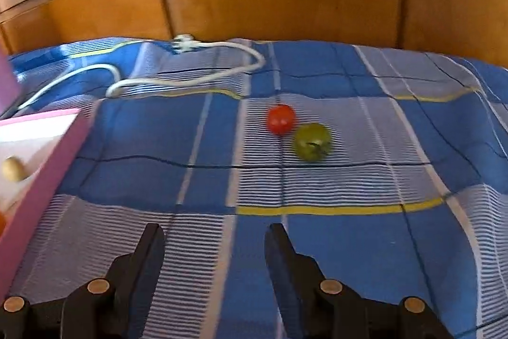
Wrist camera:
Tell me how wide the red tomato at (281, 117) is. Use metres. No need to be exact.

0.03 meters

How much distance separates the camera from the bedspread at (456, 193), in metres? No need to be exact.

0.17 meters

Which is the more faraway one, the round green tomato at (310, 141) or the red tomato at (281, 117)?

the red tomato

